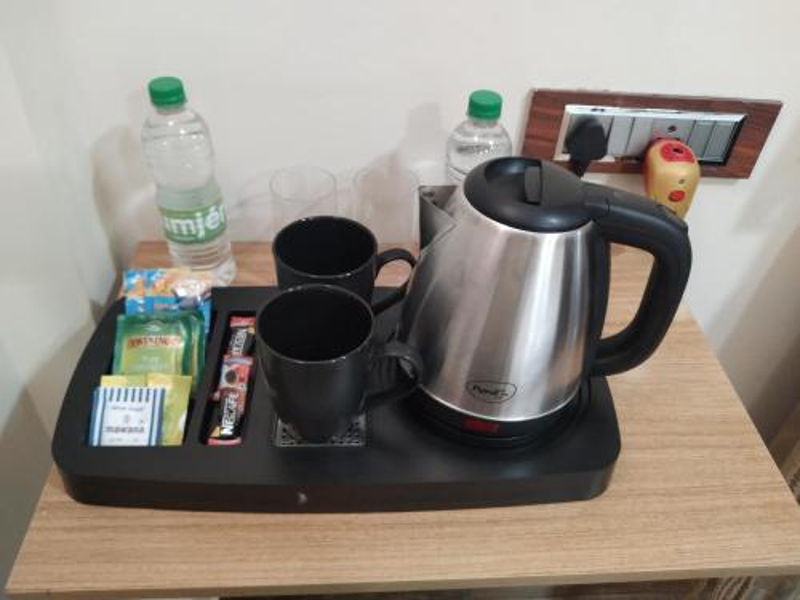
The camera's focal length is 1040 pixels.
[request] Is the plastic water bottle seen at column 186, row 183 or is the black serving tray the farther one from the camera?
[reply] the plastic water bottle
[request] How much distance separates the camera from the electric kettle? I need it in cm.
[reply] 68.2 centimetres
[request] The point at column 394, row 159 and the black plastic cup seen at column 328, row 359: which is further from the camera?
[reply] the point at column 394, row 159
[request] Judging from the image, how far is the black plastic cup seen at column 328, row 359 from the black serving tray seen at column 322, row 471? I need it in cm.
[reply] 7.8 centimetres
[request] delta depth the point at column 28, row 20 vs the kettle lid seen at column 527, row 194? I need it in cm.
[reply] 13.2 centimetres
